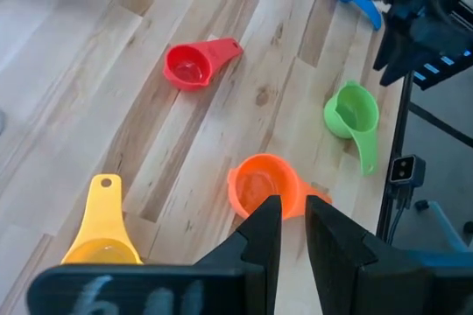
Q1. Compared with the left side of the image, does the right side show more or less of the yellow cup seen at (103,229)?
A1. less

Q2. Which sideways direction, left or right, would bring the gripper nearer to the yellow cup seen at (103,229) as the camera sees it?
A2. left

